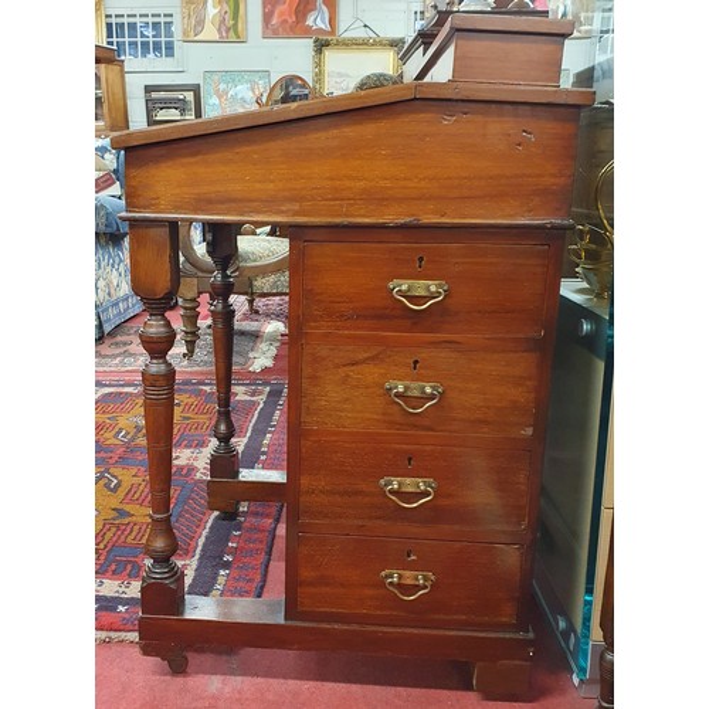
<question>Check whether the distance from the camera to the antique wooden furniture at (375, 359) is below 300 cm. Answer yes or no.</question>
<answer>yes</answer>
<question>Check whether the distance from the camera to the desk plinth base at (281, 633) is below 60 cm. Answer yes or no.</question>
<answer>no</answer>
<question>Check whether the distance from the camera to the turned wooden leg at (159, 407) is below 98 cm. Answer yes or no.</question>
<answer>no</answer>
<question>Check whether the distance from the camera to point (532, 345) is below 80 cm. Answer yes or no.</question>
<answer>no</answer>
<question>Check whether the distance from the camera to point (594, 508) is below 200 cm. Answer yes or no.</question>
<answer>yes</answer>
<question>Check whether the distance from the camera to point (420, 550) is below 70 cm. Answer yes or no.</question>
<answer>no</answer>
